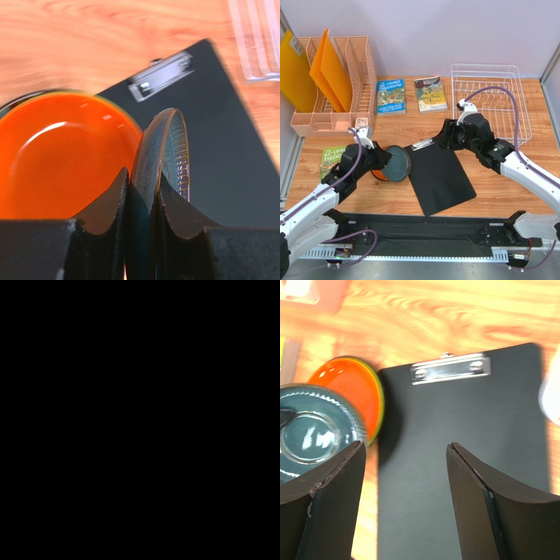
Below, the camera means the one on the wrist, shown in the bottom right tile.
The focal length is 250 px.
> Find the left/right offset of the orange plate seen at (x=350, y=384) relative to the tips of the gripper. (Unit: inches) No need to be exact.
left: 3 inches
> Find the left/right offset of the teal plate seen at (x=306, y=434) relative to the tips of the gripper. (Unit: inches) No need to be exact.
left: 4 inches
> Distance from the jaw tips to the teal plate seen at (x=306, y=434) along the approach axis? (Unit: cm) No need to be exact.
8 centimeters
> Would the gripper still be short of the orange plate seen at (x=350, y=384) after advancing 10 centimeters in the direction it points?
yep
